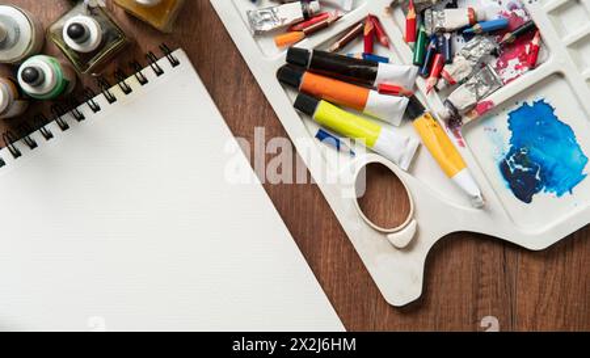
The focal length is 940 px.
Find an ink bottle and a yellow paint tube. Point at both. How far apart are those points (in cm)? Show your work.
Ink bottle: pixel (46, 78), depth: about 70.3 cm
Yellow paint tube: pixel (361, 130), depth: about 73.8 cm
Offset across the image: about 24.0 cm
Depth offset = 73.8 - 70.3 = 3.5 cm
Total distance = sqrt(offset across the image^2 + depth offset^2) = sqrt(24.0^2 + 3.5^2) = 24.3 cm
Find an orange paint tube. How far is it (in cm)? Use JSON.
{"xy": [345, 95], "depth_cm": 73.8}
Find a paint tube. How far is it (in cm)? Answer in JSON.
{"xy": [353, 68], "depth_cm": 73.5}
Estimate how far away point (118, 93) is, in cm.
74.3
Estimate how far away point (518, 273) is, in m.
0.755
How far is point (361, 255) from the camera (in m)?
0.747
